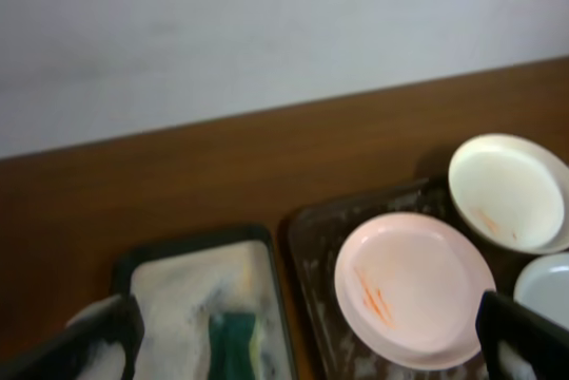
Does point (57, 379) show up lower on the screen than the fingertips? Yes.
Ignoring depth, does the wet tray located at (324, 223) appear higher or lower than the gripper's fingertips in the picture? The wet tray located at (324, 223) is higher in the picture.
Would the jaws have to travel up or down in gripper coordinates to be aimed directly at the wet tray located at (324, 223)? Move down.
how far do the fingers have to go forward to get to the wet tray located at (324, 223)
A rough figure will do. 13 inches forward.
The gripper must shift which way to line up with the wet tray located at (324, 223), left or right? The wet tray located at (324, 223)? right.
